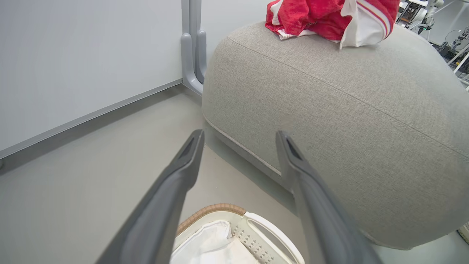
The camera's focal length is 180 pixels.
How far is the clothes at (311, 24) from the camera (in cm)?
33.5
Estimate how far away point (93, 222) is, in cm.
36.5
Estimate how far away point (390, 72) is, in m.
0.295
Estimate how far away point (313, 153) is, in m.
0.315
